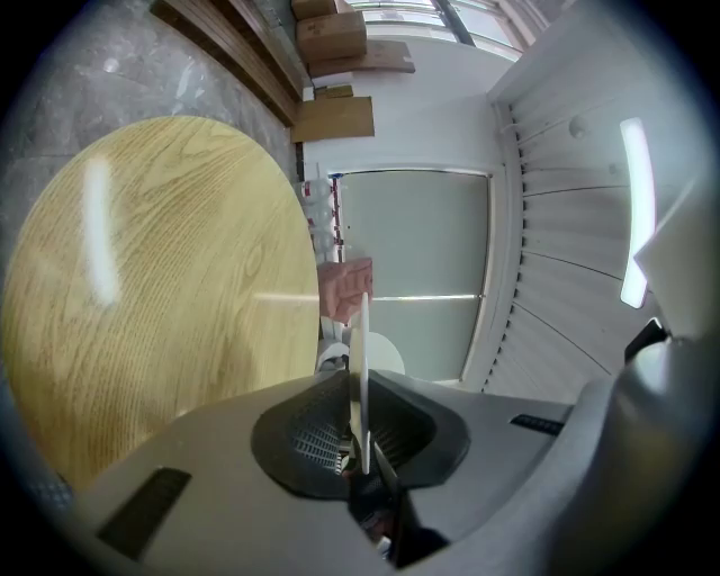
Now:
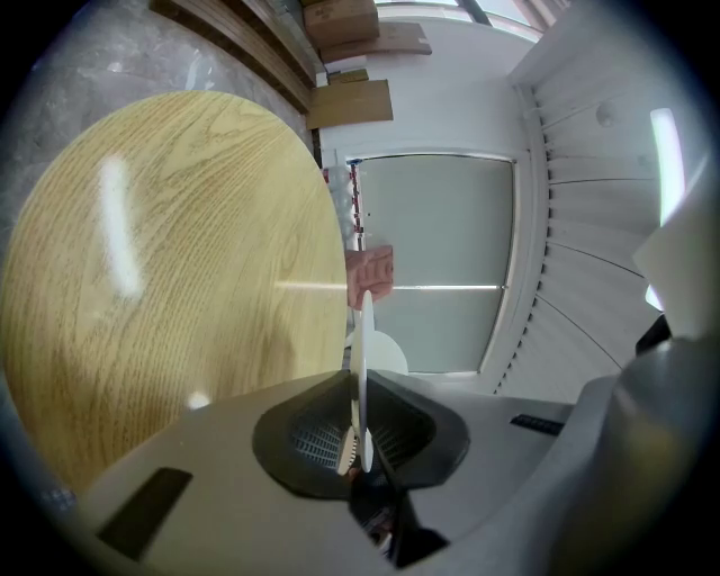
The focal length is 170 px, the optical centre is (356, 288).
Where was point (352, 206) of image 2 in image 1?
[332, 219]
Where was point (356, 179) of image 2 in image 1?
[336, 193]
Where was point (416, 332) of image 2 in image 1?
[397, 343]
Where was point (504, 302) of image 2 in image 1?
[482, 310]
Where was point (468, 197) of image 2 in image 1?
[445, 211]
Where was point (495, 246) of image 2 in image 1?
[472, 257]
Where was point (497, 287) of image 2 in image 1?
[475, 296]
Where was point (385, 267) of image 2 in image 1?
[364, 278]
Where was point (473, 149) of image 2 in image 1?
[450, 164]
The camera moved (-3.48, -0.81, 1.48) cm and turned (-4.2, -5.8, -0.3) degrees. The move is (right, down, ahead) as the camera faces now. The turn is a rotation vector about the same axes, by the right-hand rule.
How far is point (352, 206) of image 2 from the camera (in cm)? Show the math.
In image 1: (332, 219)
Lens distortion: small
Without the rotation = (332, 219) rotated by (4.2, 5.8, 0.3) degrees = (349, 205)
Disparity in x = 349 - 352 = -3 px, too small to triangulate
Estimated depth ≈ 170.8 cm
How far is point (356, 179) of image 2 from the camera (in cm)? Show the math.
In image 1: (336, 193)
Lens distortion: too large to triangulate
Estimated depth ≈ 174.3 cm
